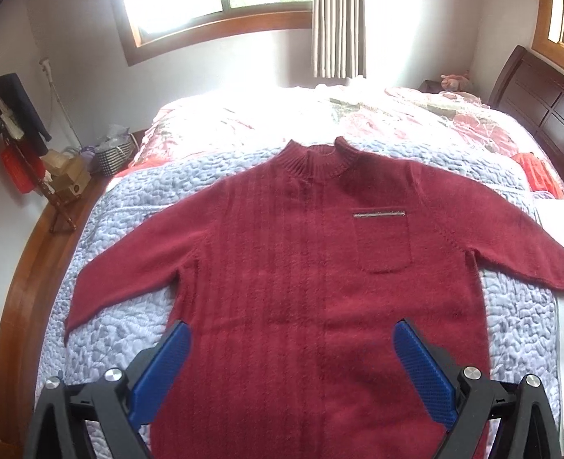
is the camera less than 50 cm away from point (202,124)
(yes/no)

no

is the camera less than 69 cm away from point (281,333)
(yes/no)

yes

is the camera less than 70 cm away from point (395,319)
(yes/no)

yes

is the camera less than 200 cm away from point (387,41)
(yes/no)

yes

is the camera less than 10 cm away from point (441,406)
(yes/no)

yes

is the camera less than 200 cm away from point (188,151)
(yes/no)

yes

